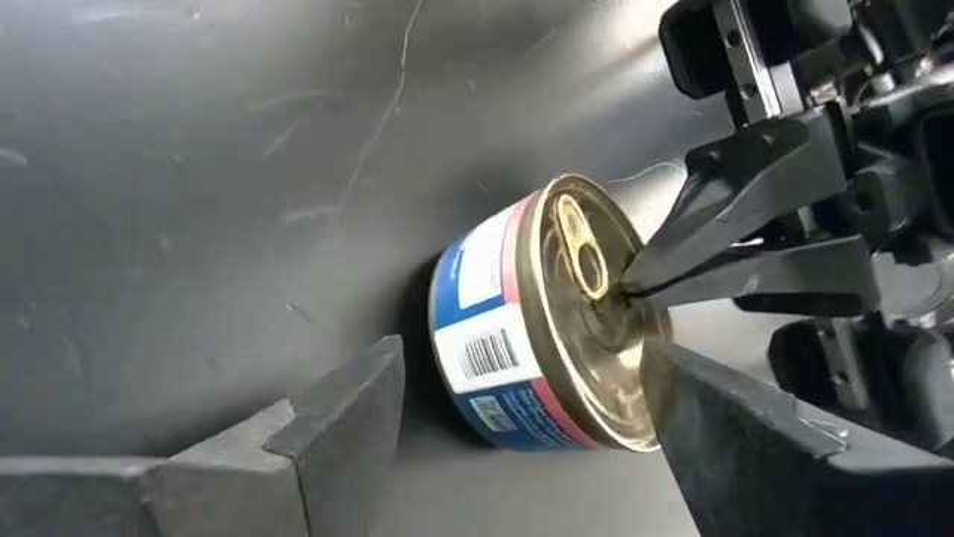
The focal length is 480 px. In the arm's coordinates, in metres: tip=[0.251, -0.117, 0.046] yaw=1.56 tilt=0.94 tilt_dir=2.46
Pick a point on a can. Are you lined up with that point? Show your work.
Can: at (537, 321)
Spot straight below the gripper: (404, 378)
Gap right in the picture ≈ 0.009 m
Gap up in the picture ≈ 0.011 m
Picture right, in the arm's axes = (cos(yaw), sin(yaw)) = (cos(1.56), sin(1.56)) = (0.011, 1.000)
Picture up, in the arm's axes = (-sin(yaw), cos(yaw)) = (-1.000, 0.011)
Move = gap right × picture right + gap up × picture up = 0.009 × (0.011, 1.000) + 0.011 × (-1.000, 0.011) = (-0.011, 0.009) m
New position = tip + move = (0.251, -0.117) + (-0.011, 0.009) = (0.240, -0.108) m
Length of the move = √((-0.011)² + 0.009²) = 0.014 m
Lined up (within 0.02 m)? 0.014 < 0.02, so yes
